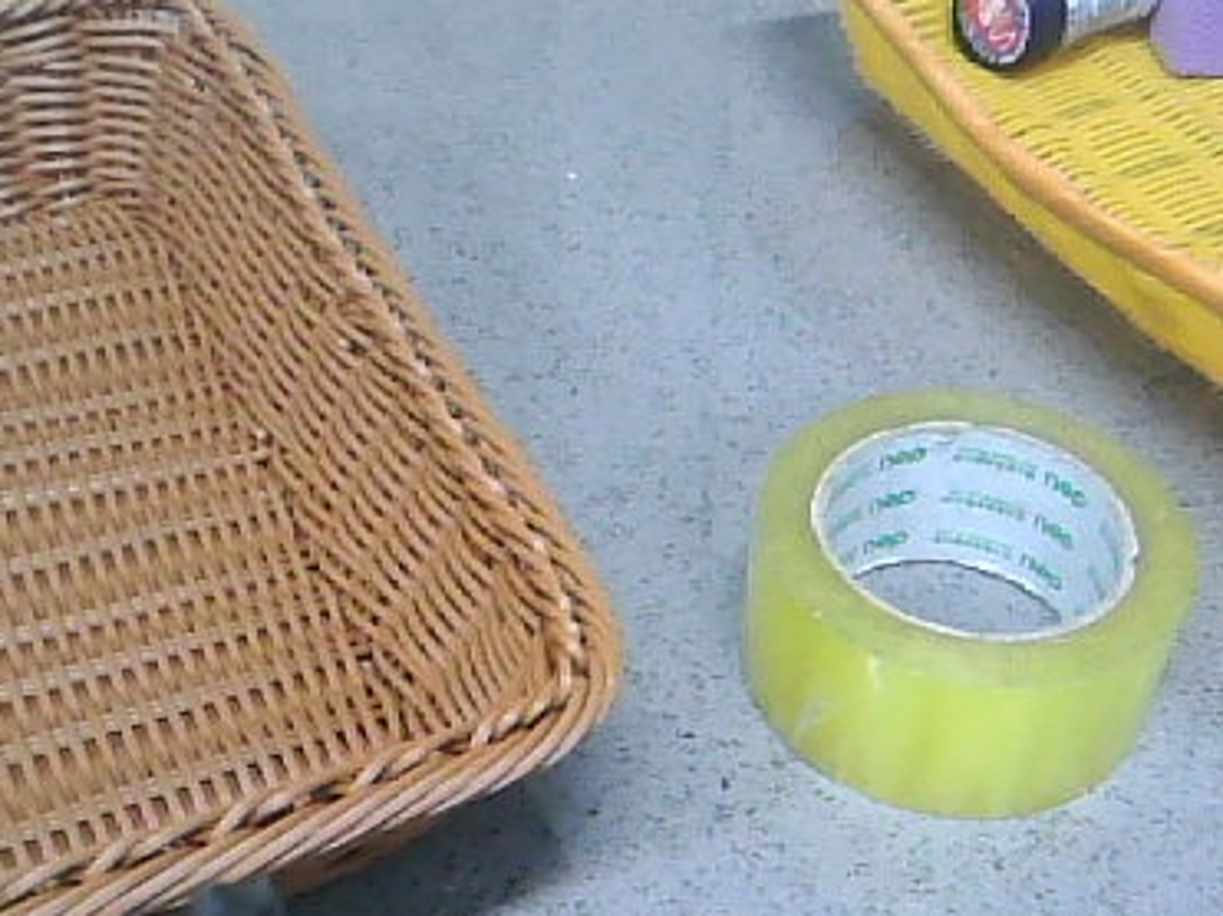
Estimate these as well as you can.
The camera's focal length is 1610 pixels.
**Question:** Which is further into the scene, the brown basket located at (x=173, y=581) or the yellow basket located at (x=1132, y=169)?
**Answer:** the yellow basket

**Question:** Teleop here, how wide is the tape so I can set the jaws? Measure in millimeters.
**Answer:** 103 millimeters

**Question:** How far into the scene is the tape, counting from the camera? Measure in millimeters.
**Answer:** 373 millimeters

